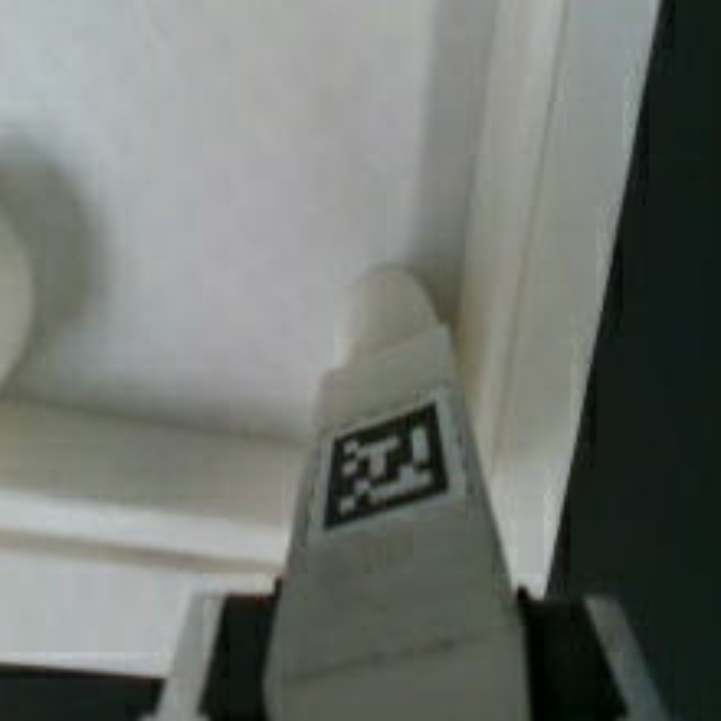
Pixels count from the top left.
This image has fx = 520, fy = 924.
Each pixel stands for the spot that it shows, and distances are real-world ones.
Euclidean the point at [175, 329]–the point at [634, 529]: 15.5 cm
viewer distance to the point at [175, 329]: 14.8 cm
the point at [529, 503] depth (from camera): 13.9 cm
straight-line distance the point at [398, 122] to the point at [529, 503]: 6.8 cm
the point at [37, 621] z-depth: 13.6 cm
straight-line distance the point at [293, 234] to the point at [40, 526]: 7.6 cm
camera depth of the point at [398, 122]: 13.9 cm
